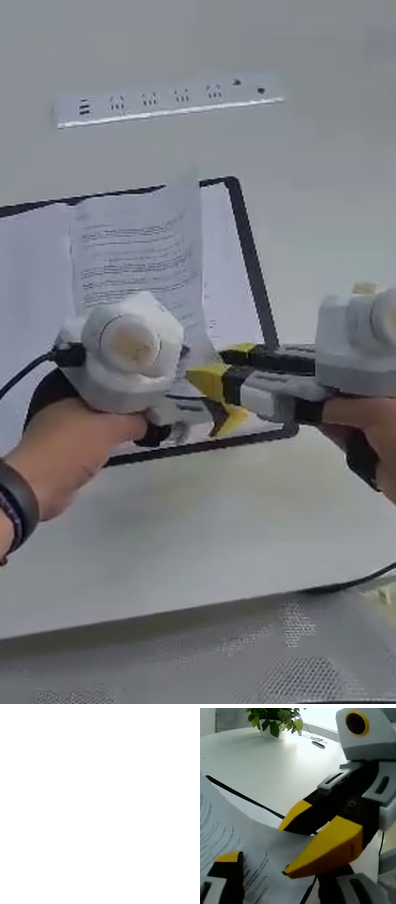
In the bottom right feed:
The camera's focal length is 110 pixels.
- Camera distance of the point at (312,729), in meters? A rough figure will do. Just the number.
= 1.77
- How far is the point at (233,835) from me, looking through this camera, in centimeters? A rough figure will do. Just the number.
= 13
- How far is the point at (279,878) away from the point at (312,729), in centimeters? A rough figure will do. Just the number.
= 229
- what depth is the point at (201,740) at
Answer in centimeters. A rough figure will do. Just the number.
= 45
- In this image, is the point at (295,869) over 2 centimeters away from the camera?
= Yes.
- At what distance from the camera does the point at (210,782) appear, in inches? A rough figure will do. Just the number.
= 8
